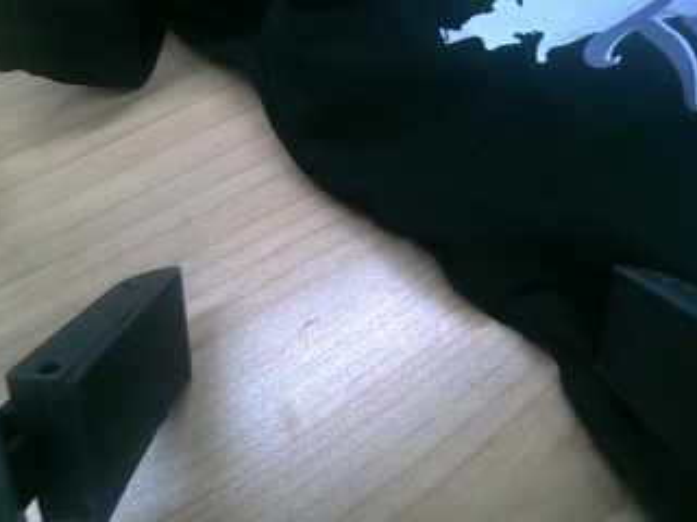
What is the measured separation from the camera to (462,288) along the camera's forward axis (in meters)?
0.10

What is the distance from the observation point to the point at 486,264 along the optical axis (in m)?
0.10

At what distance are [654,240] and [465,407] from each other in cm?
5.0

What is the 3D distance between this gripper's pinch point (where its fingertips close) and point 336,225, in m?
0.02

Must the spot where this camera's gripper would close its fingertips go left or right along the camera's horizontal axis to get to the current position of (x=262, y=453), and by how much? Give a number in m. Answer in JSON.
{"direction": "left", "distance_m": 0.025}

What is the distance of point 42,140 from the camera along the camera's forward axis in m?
0.13

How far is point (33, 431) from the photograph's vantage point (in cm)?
5.8

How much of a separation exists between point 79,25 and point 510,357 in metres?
0.12

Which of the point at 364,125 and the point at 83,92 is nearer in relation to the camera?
the point at 364,125

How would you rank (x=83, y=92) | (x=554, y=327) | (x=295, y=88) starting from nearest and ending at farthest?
(x=554, y=327)
(x=295, y=88)
(x=83, y=92)

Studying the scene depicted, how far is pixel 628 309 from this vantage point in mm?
82

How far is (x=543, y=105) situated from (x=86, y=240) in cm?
11.4

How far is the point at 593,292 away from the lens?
93mm

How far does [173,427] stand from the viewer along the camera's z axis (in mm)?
95

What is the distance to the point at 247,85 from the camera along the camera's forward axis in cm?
13.5

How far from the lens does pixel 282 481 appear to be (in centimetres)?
9.2

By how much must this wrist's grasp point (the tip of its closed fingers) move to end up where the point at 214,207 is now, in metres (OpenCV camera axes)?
(-0.041, -0.021, 0.005)

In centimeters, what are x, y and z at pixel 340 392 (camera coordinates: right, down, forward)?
(-0.2, 2.8, 9.9)

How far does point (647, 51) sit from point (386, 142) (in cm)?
8.3

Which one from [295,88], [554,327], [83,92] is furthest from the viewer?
[83,92]

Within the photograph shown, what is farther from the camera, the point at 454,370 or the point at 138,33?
the point at 138,33

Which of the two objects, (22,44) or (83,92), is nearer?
(22,44)

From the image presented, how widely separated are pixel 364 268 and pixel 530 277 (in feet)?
0.12

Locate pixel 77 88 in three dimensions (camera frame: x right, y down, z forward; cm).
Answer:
(-7.9, -5.0, 13.5)

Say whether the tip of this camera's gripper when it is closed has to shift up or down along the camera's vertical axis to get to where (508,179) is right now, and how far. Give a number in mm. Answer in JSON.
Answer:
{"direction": "up", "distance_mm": 25}

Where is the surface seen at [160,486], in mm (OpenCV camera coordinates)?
(-37, 44, 91)

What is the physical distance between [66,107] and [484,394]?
13.4cm
